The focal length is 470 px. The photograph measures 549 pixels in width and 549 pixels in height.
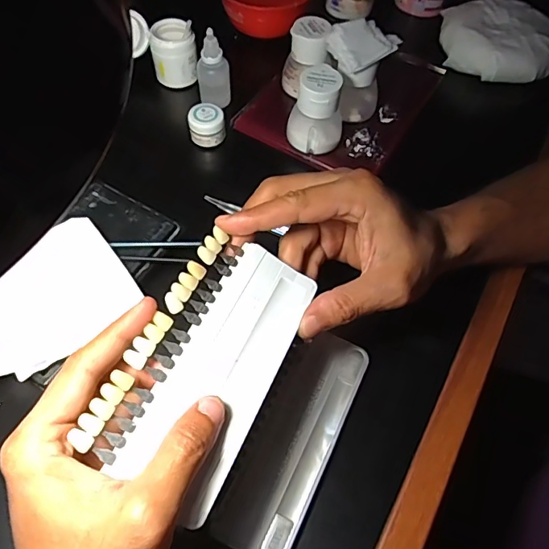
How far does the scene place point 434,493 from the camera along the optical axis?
29.0cm

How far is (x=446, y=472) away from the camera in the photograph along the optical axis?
0.295 metres

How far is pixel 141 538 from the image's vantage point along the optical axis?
0.184 meters

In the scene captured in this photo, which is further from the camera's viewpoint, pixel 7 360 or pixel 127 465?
pixel 7 360

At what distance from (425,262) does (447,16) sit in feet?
1.237

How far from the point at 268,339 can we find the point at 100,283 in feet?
0.464

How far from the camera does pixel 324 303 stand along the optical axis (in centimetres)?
27.3

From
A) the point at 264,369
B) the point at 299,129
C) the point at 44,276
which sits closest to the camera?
the point at 264,369

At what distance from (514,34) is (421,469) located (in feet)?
1.461

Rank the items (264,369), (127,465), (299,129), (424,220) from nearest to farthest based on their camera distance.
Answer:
(127,465)
(264,369)
(424,220)
(299,129)

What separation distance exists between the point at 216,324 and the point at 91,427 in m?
0.081

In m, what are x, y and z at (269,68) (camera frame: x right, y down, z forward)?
(-0.006, -0.238, 0.539)

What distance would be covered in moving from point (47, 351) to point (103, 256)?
0.075 meters

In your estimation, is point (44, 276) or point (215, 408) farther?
point (44, 276)

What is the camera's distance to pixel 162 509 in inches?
7.51

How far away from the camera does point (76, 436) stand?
0.213 metres

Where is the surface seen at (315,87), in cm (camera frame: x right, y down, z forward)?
(3.4, -15.4, 38.5)

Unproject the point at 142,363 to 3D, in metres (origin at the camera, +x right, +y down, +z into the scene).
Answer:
(-0.067, 0.045, 0.238)

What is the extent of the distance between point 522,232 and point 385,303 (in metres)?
0.136

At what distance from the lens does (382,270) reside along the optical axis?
0.277 meters

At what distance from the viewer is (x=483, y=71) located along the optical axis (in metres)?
0.494

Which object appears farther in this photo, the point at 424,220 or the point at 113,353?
the point at 424,220

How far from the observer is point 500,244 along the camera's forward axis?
0.330m
